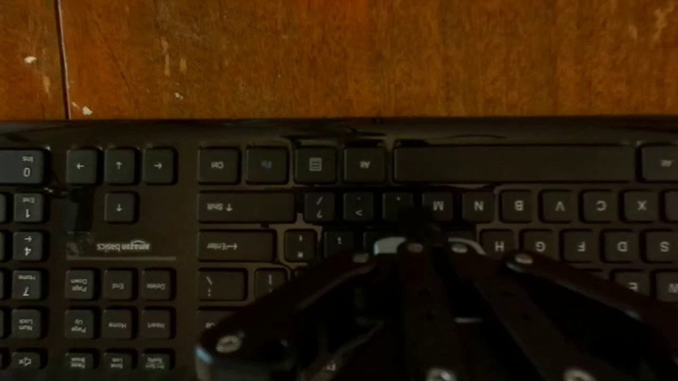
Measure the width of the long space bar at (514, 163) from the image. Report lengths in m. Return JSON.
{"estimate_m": 0.017}

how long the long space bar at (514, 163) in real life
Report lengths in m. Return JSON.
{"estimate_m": 0.108}

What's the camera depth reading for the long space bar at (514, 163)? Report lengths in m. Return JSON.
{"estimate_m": 0.184}

